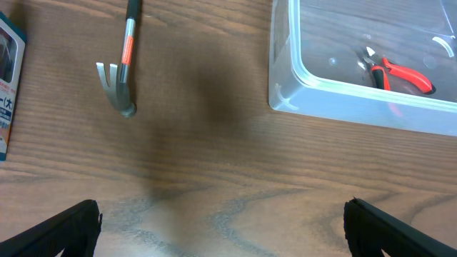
Relative to the fingertips, is the box at (11, 36) or the pliers at (375, 61) nearer?
box
Does reaching the container at (323, 86) mean moving the hand left or right?
right
quick one: wrist camera frame, up or down for the fingers to point at the container at (323, 86)
up
Quick check: fingertips to the container at (323, 86), along the approach axis, how far? Measure in meters. Number only.
0.103
